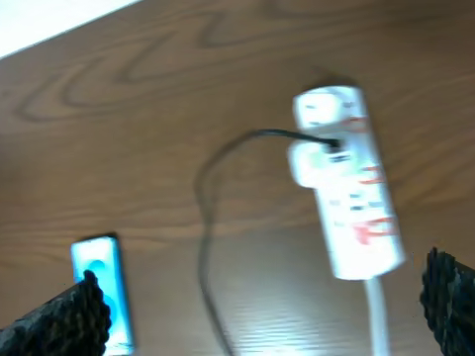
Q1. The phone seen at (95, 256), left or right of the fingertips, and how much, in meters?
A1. left 0.220

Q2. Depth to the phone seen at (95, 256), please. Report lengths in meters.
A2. 0.443

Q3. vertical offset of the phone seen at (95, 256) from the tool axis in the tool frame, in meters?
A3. down 0.214

